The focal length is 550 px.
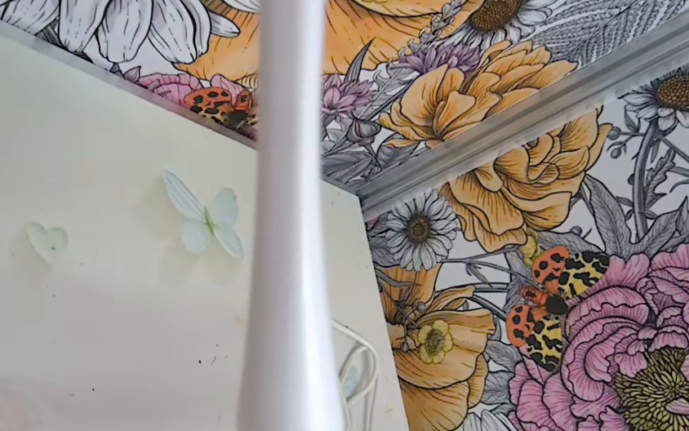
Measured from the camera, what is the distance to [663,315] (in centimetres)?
67.8

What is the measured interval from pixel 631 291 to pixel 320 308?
73.0 cm

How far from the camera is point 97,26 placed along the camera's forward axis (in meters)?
0.520

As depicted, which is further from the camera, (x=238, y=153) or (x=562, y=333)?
(x=562, y=333)

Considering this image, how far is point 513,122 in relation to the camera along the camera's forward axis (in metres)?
0.820

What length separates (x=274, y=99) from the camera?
65 millimetres

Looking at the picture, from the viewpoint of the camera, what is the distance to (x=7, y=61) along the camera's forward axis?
1.491ft

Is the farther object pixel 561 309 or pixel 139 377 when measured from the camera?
pixel 561 309

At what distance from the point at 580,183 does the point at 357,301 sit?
326 mm

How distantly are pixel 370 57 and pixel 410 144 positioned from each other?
219mm

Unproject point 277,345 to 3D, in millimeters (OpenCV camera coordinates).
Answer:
(-9, 15, 66)

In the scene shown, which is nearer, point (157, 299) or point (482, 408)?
point (157, 299)

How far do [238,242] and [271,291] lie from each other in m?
0.555

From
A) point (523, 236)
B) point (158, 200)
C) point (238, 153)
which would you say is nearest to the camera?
point (158, 200)

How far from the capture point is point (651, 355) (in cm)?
67.4

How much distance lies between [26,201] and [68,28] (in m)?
0.179

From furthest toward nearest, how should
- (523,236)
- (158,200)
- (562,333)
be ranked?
(523,236) > (562,333) > (158,200)

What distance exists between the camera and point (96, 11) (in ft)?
1.660

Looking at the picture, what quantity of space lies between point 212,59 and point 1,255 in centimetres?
29.9

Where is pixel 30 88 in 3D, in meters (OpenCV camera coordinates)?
(-0.270, -0.099, 0.463)

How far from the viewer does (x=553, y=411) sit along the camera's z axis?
2.359 ft

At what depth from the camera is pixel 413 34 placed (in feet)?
2.093

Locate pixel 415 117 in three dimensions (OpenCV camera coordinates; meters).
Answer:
(0.091, -0.118, 0.785)
